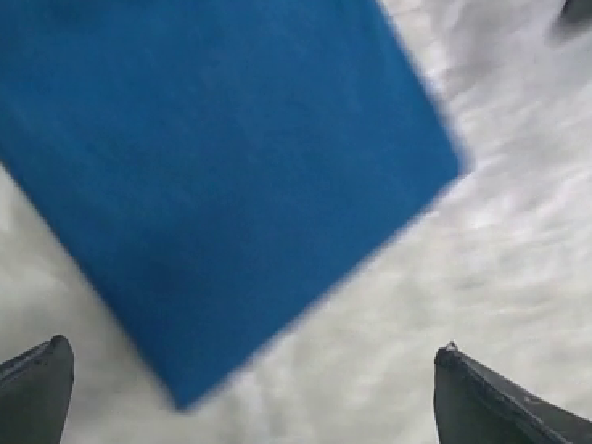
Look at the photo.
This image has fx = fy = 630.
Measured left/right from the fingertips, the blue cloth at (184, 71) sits 4.0 cm to the left.
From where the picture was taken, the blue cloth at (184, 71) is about 29.7 cm away.
